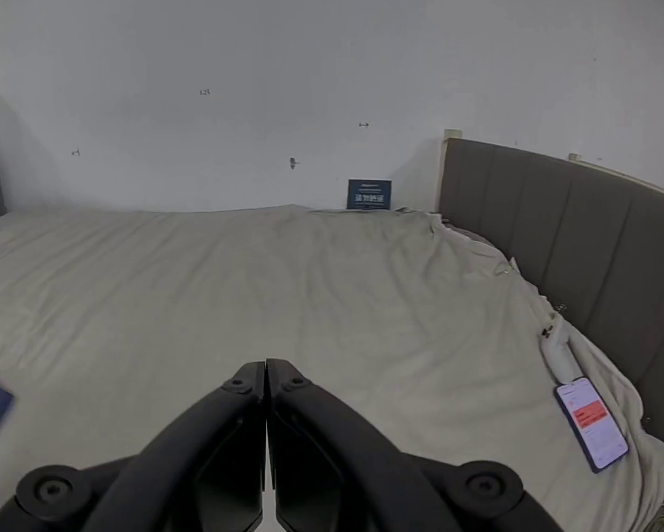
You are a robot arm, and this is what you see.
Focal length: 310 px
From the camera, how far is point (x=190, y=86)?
Around 921 mm.
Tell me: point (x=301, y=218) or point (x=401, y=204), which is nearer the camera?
Pretty sure it's point (x=301, y=218).
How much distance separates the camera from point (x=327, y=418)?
73 mm from the camera.
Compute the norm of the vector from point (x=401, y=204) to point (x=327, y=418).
Approximately 1231 mm.
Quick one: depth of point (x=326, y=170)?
I'd say 1137 mm.
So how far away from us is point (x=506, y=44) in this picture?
I'd estimate 976 mm.
